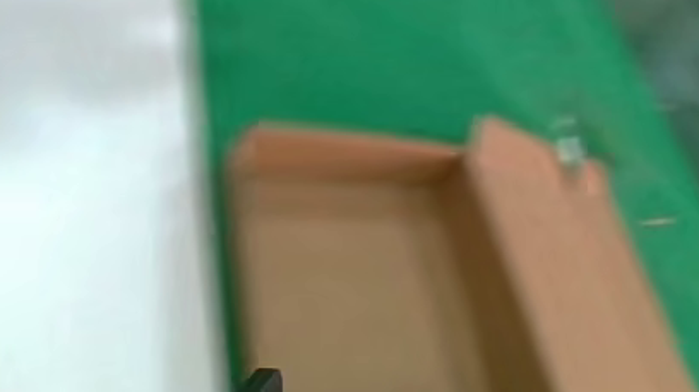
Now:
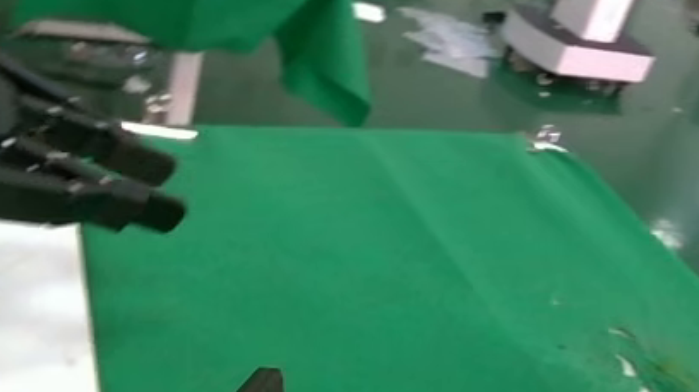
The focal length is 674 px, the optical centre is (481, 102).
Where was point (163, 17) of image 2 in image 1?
out of view
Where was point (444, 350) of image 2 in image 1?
[433, 52]
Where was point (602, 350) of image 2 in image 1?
[551, 101]
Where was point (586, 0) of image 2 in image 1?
out of view
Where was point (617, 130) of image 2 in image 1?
out of view
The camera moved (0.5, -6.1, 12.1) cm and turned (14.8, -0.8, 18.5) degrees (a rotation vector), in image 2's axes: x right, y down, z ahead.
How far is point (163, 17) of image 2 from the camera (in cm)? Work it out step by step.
Match in image 1: out of view, so can't triangulate
Estimated depth ≈ 118.3 cm
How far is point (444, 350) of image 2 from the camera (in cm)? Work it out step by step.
Match in image 1: (433, 52)
Lens distortion: small
With the camera's turn undone = (433, 52) rotated by (-14.8, 0.8, -18.5) degrees = (456, 241)
Disparity in y = 241 − 350 = -109 px
Pixels from centre = 241 − 102 = 139 px
Depth = (focal length × move down − pixels from centre × move ahead) / disparity = (674 × (-6.1) − 139 × 12.1) / (-109) = (-4111.4 − 1681.9) / (-109) = -5793.3 / (-109) = 53.1 cm
